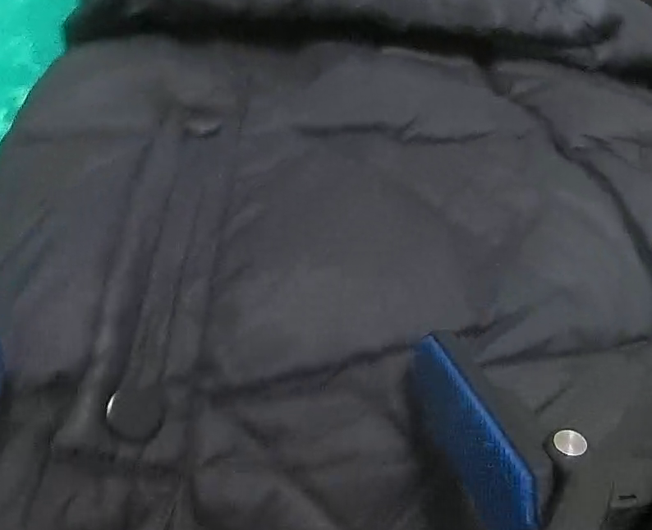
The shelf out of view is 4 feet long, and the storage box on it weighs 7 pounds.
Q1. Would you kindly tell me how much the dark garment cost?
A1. I can't tell its price from the photo.

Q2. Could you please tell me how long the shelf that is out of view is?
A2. The shelf is 4 feet long.

Q3. The spot at pixel (135, 362) is how far from the camera (mm)? Leave out the unit.
A3. 119

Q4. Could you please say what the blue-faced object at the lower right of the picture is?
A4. It appears to be a gripper finger with a blue textured pad.

Q5. For the snap button located at (115, 404) and the spot at pixel (247, 234), whose distance to the camera is larger?
A5. spot at pixel (247, 234)

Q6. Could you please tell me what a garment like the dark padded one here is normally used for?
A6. It is normally worn to keep a person warm in cold weather.

